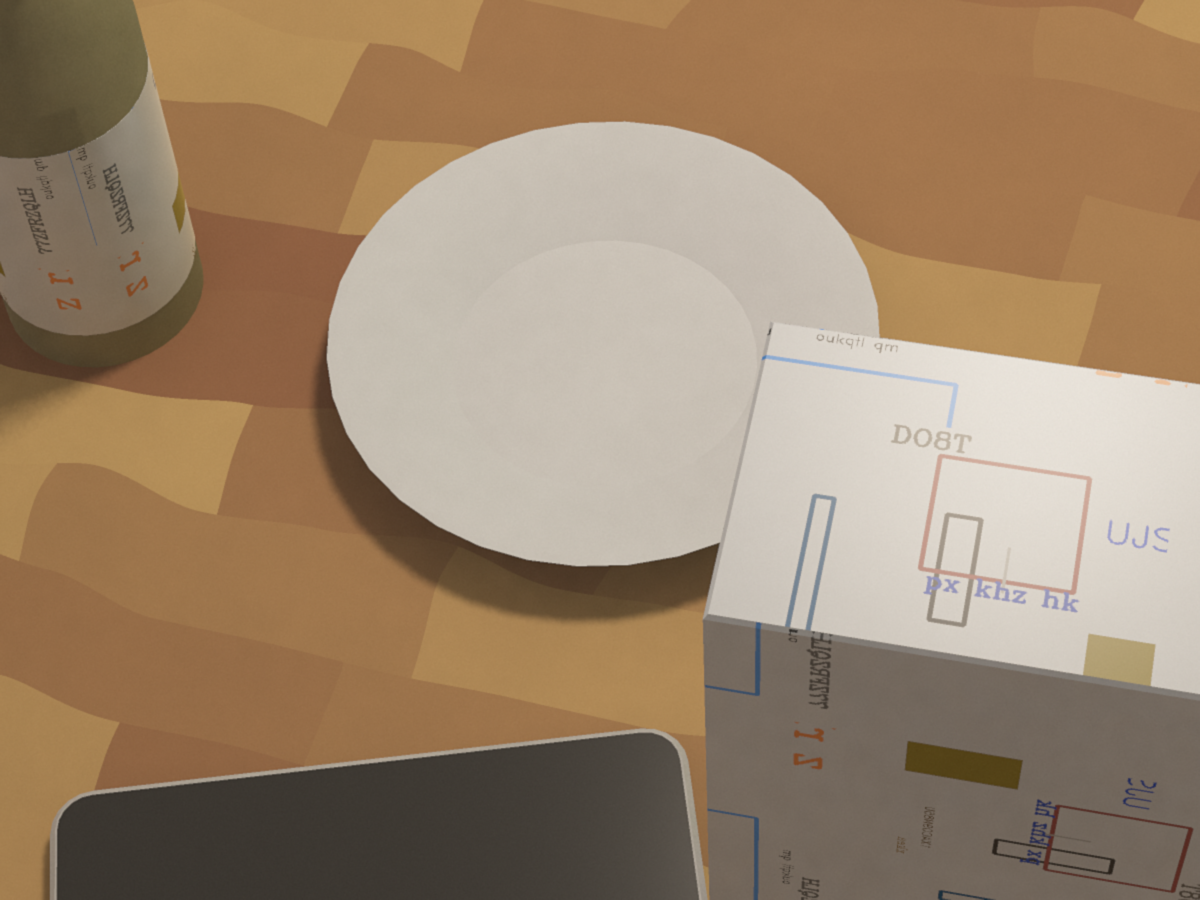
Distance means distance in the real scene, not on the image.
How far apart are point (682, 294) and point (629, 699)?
0.13m

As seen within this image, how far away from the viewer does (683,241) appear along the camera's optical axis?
0.79 metres

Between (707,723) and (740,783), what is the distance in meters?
0.02

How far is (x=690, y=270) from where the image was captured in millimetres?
783

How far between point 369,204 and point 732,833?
31.7 centimetres

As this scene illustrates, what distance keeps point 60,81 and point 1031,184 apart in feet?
0.92

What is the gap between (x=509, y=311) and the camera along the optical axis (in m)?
0.78

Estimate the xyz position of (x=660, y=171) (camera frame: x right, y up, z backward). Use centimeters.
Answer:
(1.7, 7.9, -79.2)

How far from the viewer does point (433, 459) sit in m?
0.74

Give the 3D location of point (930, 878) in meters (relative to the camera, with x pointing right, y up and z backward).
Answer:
(0.063, -0.082, -0.537)

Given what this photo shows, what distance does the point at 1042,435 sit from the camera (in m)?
0.49

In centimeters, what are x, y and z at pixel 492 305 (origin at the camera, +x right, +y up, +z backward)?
(-3.0, 4.0, -77.9)

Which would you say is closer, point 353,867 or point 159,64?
point 353,867

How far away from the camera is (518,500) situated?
734 mm

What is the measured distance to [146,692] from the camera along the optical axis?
0.72 meters

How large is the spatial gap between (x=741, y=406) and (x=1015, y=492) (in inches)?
10.73

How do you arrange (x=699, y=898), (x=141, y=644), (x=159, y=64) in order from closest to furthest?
(x=699, y=898) < (x=141, y=644) < (x=159, y=64)

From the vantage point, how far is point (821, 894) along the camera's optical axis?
553mm

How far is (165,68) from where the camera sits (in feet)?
2.76

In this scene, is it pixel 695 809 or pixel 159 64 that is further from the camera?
pixel 159 64

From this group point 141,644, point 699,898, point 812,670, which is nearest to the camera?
point 812,670

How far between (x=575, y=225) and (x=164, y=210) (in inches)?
4.62

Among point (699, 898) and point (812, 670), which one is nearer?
point (812, 670)
